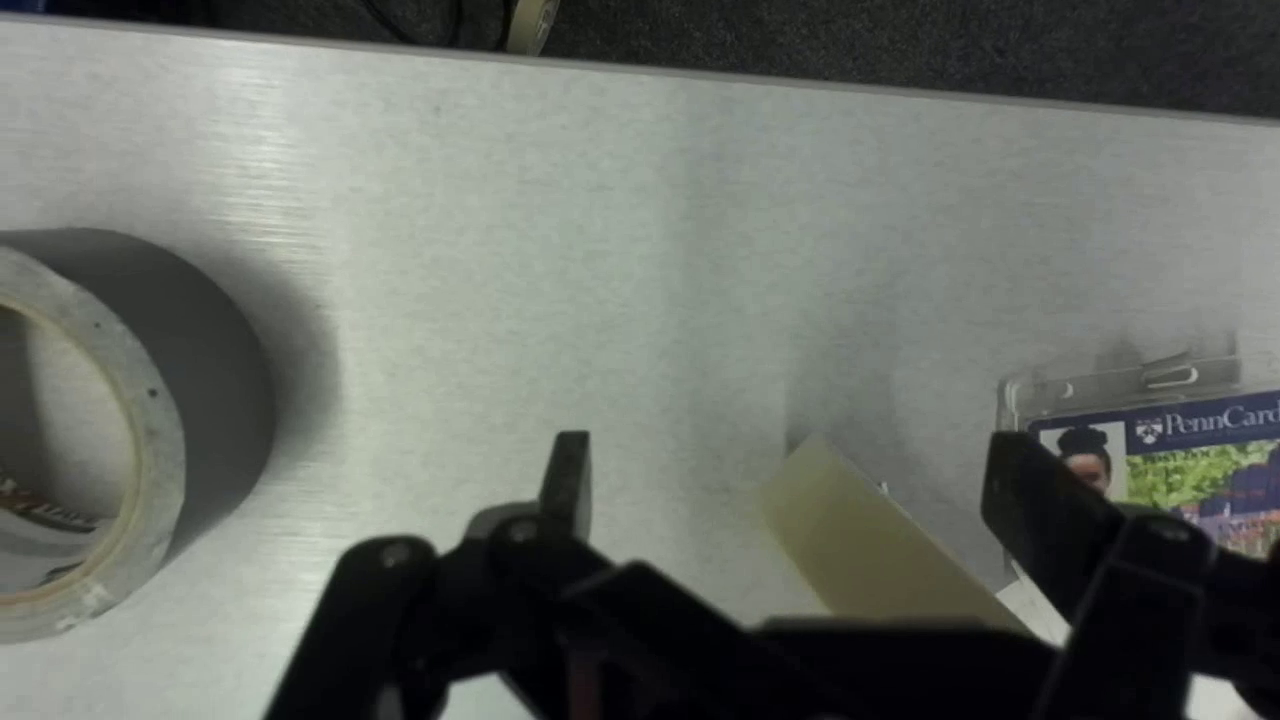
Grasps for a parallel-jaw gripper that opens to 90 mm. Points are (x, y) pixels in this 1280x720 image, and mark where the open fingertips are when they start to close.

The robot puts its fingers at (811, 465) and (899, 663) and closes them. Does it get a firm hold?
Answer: Yes

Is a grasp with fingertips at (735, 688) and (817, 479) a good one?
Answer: No

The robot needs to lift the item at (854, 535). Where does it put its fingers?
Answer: [[788, 614], [960, 503]]

